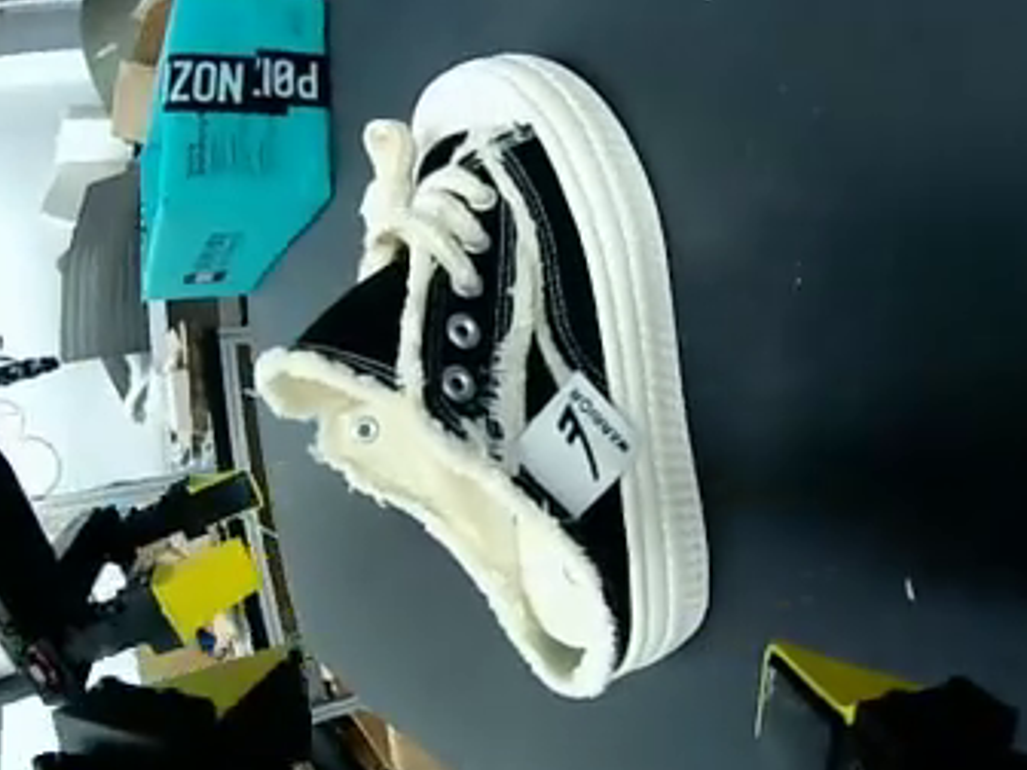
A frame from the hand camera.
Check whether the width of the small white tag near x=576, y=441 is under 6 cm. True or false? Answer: true
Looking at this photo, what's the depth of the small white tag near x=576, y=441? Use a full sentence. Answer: The z-distance from the camera to the small white tag near x=576, y=441 is 209 mm.
